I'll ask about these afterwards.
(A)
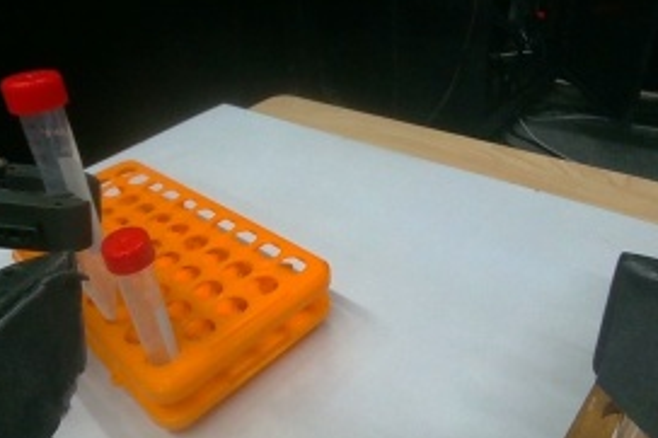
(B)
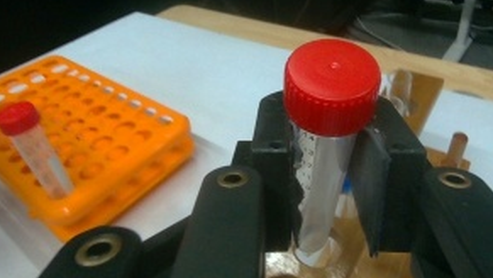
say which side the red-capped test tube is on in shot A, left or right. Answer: left
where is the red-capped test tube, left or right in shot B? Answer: left
